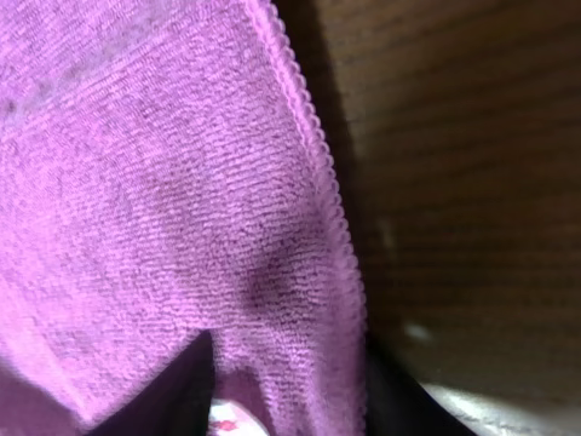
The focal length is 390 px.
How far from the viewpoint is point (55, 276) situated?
13.6cm

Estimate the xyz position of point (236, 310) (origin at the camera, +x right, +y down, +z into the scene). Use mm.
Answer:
(-14, 24, 100)

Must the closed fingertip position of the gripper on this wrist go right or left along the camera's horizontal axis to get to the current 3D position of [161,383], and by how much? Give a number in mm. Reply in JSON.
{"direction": "left", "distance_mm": 20}

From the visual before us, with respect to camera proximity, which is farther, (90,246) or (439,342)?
(90,246)

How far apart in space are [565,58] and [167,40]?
0.249 feet

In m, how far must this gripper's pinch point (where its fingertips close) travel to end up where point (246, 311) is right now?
0.01

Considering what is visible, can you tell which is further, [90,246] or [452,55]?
[90,246]

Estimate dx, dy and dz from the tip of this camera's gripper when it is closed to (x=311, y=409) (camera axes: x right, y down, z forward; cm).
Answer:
(0.7, 1.3, 0.2)

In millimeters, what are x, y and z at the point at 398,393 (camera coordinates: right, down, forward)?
(18, 28, 64)

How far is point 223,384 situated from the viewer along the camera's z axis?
0.11 m

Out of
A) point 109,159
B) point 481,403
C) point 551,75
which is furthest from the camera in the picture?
point 109,159

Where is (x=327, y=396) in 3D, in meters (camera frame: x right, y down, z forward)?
(0.009, 0.043, 0.094)

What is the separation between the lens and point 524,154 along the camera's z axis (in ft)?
0.22

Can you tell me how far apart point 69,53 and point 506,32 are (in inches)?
4.03

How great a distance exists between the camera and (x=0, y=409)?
17.5 centimetres

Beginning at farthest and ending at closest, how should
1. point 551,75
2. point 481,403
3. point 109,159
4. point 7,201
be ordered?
1. point 7,201
2. point 109,159
3. point 481,403
4. point 551,75

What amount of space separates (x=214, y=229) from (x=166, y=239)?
1.7 cm

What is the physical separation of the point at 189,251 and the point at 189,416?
0.05 metres

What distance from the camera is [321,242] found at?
3.40 inches

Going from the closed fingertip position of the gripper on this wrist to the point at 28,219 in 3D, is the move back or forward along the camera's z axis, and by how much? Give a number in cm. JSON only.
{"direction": "forward", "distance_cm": 3.7}

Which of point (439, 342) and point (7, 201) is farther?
point (7, 201)

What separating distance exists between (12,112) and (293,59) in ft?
0.32

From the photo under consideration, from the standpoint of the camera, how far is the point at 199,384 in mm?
71

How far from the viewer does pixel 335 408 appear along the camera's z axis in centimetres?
9.4

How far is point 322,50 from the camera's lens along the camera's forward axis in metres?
0.08

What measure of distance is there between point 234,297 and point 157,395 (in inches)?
1.55

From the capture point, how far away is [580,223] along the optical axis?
2.66 inches
